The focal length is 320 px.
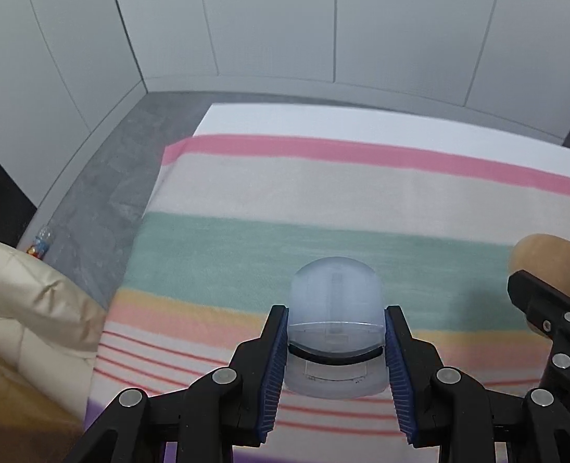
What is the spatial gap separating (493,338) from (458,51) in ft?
3.080

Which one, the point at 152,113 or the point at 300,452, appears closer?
the point at 300,452

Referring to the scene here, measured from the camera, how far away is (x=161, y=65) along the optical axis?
118.6 cm

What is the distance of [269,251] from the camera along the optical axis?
271 millimetres

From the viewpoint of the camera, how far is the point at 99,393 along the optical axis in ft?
0.706

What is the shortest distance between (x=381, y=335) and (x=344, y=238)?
16.8cm

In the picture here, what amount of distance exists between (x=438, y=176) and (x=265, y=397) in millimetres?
292

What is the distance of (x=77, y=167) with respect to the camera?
1.073 metres

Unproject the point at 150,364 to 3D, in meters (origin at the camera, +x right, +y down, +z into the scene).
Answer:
(-0.112, 0.105, 0.227)

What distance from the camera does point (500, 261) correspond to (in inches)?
9.36

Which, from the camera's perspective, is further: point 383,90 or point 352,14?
point 383,90

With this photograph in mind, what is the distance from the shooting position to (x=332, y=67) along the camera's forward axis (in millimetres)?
997

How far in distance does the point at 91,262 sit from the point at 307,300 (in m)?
0.962

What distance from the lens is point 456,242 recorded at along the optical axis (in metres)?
0.254

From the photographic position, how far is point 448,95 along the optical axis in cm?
91.8

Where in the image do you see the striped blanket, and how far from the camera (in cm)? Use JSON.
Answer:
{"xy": [335, 206], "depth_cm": 28.9}

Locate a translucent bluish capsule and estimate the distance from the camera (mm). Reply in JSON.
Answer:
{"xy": [335, 300], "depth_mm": 117}

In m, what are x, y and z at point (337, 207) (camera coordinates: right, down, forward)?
(0.048, -0.022, 0.288)

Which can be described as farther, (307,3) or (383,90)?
(383,90)
